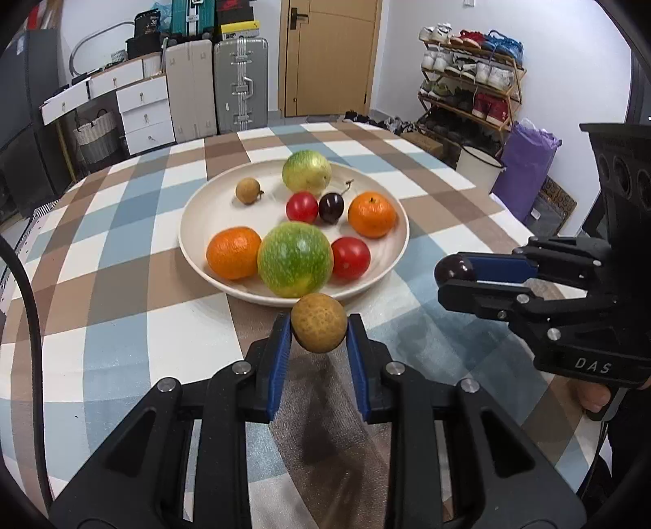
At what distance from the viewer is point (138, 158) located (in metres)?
0.429

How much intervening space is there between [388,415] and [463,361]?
0.476 feet

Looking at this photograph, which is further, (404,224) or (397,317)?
(404,224)

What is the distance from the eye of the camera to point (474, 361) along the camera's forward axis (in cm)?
16.6

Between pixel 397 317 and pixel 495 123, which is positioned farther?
pixel 495 123

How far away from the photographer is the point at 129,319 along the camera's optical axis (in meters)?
0.180

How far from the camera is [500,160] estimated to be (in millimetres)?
1272

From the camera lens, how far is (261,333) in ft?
0.627

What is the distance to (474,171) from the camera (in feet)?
4.128

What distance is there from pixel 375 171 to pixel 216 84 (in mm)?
1825

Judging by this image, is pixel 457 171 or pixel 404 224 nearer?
pixel 404 224

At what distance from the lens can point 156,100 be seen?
4.481ft

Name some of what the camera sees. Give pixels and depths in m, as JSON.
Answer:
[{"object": "cream plate", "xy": [195, 244], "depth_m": 0.228}, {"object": "stemmed cherry", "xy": [330, 208], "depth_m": 0.271}, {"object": "shoe rack", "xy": [472, 77], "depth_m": 1.159}, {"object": "small longan", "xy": [247, 190], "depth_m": 0.288}, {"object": "tan longan", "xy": [318, 322], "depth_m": 0.114}, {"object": "dark cherry", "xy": [455, 267], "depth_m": 0.132}]

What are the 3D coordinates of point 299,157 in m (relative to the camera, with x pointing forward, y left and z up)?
(0.288, 0.024, 0.119)

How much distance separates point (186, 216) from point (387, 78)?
3103 mm

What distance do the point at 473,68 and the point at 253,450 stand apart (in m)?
2.093

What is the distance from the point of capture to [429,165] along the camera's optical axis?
462 mm

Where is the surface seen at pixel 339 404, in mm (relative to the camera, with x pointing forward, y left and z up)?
(154, -14, -105)
